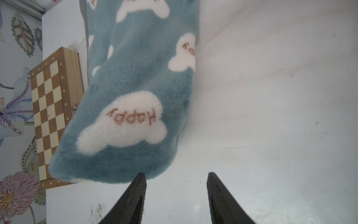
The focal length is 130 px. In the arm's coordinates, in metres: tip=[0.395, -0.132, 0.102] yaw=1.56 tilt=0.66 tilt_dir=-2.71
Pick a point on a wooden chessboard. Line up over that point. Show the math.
Wooden chessboard: pixel (50, 108)
Where the gripper would land: (196, 156)
Gap right in the image ≈ -0.284 m
Gap up in the image ≈ 0.072 m
Image right, in the arm's axes = (cos(yaw), sin(yaw)) = (cos(1.56), sin(1.56)) = (0.011, 1.000)
Image up, in the arm's axes = (-sin(yaw), cos(yaw)) = (-1.000, 0.011)
Move = gap right × image right + gap up × image up = -0.284 × (0.011, 1.000) + 0.072 × (-1.000, 0.011) = (-0.075, -0.283) m
Goal = tip + move = (0.395, -0.132) + (-0.075, -0.283) = (0.320, -0.415) m
Length of the move = √((-0.075)² + (-0.283)²) = 0.293 m
Lined up before the move (within 0.02 m)? 0.293 ≥ 0.02, so no
